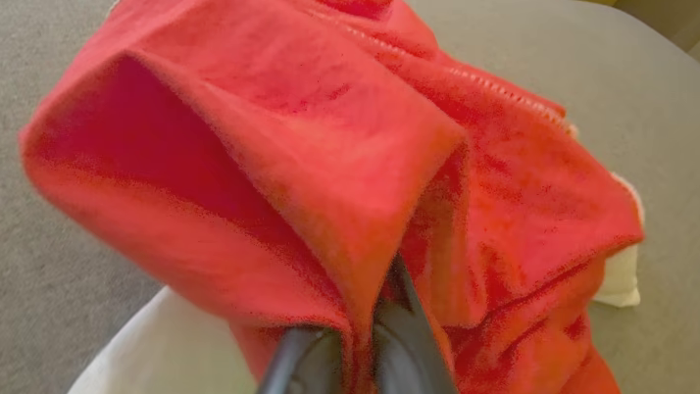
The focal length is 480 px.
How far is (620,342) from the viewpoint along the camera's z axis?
0.23 meters

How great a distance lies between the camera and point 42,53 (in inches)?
8.03

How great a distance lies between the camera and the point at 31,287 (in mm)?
147

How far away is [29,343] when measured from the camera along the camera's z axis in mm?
138

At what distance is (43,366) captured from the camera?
13.6cm

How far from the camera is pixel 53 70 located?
0.20 meters

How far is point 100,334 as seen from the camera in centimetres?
14.6

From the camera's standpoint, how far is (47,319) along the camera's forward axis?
143 mm
